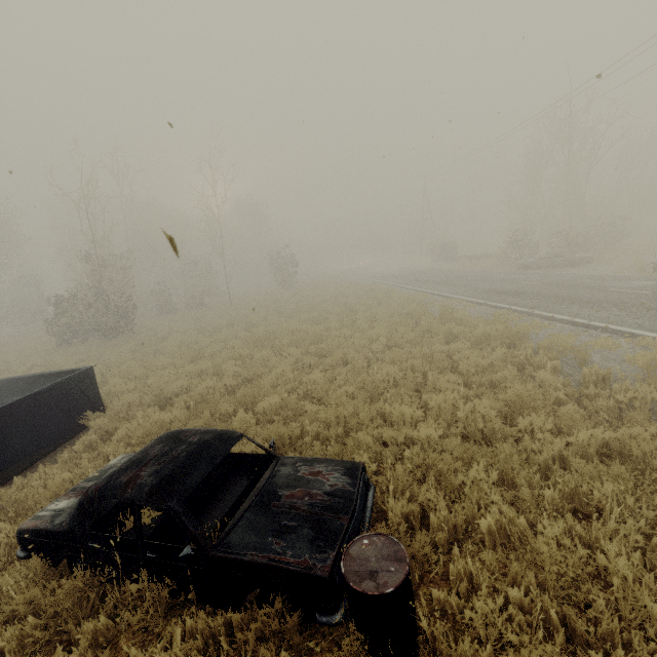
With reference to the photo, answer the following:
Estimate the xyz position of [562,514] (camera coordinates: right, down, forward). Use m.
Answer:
(2.71, 2.16, 3.81)

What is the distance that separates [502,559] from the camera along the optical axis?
353 centimetres

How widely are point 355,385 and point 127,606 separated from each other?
5.52 meters

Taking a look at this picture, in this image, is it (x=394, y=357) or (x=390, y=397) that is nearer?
(x=390, y=397)

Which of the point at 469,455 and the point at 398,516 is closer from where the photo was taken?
the point at 398,516

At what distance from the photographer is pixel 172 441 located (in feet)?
14.2

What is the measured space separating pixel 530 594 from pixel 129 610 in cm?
416

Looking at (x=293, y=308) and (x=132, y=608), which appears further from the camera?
(x=293, y=308)

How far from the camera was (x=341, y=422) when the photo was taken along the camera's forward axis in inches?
244

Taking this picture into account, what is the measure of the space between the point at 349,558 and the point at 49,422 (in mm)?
8314

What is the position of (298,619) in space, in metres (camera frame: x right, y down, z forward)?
(-0.27, 2.56, 2.89)

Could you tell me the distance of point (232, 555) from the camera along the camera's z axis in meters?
3.10

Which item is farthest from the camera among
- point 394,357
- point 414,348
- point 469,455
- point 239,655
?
point 414,348

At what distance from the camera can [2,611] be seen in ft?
11.8

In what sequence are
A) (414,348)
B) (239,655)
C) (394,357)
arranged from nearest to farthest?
(239,655) → (394,357) → (414,348)

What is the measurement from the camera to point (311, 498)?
360 centimetres

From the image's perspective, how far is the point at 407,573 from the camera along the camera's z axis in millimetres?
2680

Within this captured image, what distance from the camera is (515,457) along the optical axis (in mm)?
4422

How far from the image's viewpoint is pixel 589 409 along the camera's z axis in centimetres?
554

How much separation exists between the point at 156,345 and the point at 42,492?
11915 millimetres
